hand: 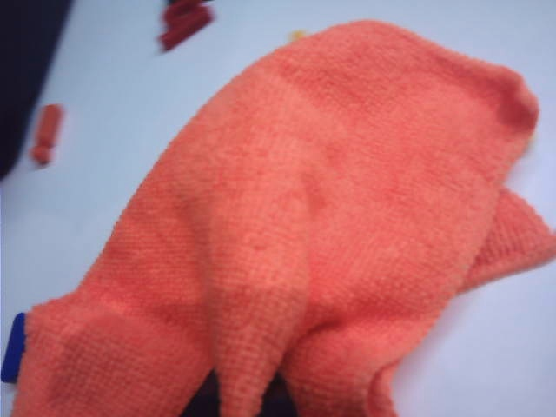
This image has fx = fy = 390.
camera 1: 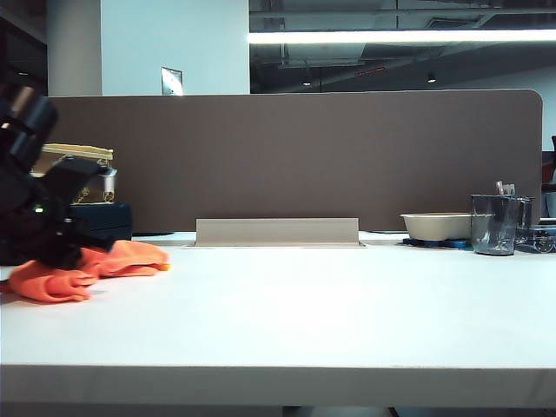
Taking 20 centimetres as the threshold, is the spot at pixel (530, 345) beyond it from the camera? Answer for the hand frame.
Nope.
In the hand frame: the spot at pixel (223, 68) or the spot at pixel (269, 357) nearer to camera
The spot at pixel (269, 357).
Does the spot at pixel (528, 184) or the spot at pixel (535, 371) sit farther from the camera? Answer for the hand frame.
The spot at pixel (528, 184).
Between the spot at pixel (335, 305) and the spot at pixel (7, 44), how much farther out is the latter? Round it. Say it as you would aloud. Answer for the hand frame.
Nine centimetres.
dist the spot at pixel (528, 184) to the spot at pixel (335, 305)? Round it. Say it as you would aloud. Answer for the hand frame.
Eight centimetres.
